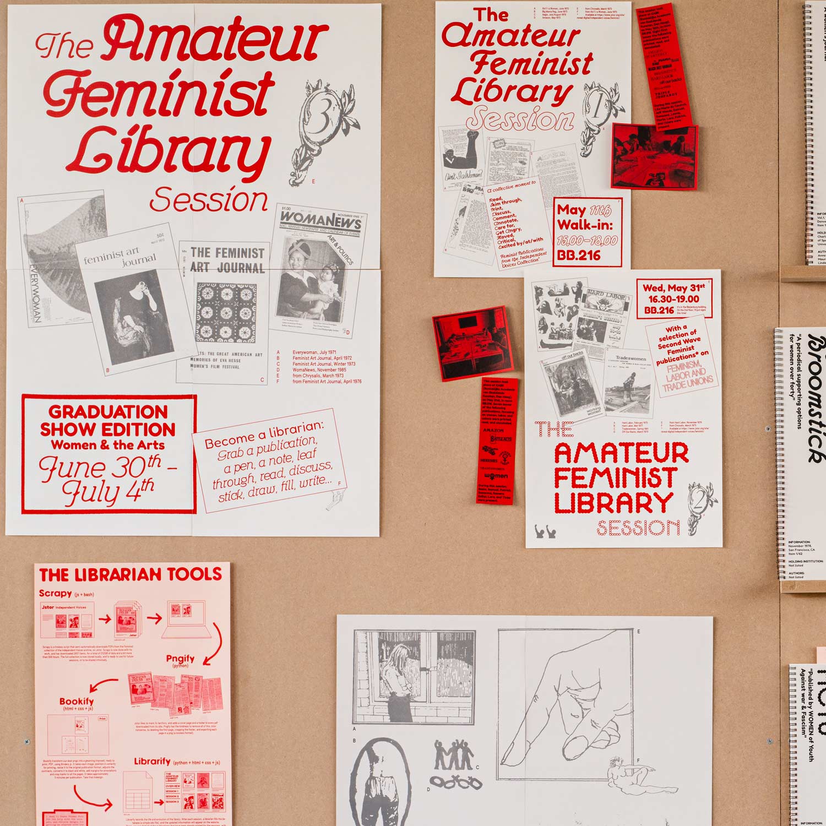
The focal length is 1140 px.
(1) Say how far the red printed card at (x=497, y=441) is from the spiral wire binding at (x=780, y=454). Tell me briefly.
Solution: roughly 1.0 feet
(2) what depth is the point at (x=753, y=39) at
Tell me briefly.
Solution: 4.1 feet or so.
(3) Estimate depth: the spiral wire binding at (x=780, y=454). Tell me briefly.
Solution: Somewhere near 4.1 feet.
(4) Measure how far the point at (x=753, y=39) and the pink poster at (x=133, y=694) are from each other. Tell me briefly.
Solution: About 3.2 feet.
